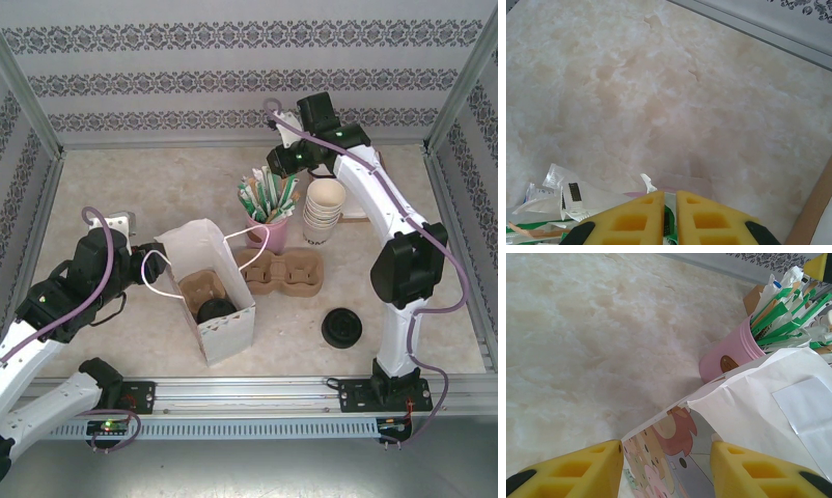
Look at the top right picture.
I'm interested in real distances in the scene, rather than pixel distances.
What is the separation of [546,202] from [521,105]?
40.3 cm

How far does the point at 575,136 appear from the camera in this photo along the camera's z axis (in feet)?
1.209

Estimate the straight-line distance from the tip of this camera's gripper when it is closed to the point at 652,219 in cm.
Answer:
2.9

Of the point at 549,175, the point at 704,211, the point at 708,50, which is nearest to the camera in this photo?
the point at 704,211

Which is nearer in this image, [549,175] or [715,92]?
[549,175]

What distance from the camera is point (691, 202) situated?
3.15 inches

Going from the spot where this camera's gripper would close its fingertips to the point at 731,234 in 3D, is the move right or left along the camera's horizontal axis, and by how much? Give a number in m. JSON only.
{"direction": "right", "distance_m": 0.017}

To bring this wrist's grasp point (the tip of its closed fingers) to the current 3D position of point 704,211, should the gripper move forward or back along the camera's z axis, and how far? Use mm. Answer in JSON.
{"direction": "back", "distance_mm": 23}

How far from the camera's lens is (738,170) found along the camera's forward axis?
300 millimetres

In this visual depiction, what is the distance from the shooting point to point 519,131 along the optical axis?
397mm

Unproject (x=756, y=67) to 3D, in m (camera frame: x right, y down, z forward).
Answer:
(0.148, -0.096, 0.337)

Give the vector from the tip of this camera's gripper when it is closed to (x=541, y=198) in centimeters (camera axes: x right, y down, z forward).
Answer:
(-6.8, 0.4, 1.2)

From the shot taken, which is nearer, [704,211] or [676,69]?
[704,211]

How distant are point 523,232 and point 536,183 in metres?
0.319

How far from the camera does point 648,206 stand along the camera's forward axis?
7.3 cm

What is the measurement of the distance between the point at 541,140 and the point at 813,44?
0.517 m

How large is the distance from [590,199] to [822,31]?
401mm

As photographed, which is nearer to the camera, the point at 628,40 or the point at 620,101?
the point at 620,101

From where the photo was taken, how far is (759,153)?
30.0 cm

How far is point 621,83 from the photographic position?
1.248ft

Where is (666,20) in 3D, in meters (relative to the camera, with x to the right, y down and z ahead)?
(-0.006, -0.210, 0.400)

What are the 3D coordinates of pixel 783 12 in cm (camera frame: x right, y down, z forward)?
(18.9, -18.5, 32.8)

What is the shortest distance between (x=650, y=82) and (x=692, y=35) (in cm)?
12.1

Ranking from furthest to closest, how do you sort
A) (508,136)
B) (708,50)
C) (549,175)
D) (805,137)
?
(508,136) > (708,50) > (805,137) > (549,175)

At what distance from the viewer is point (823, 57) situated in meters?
0.327

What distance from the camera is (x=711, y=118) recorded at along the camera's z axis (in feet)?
1.080

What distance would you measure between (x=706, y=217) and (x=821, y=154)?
296 millimetres
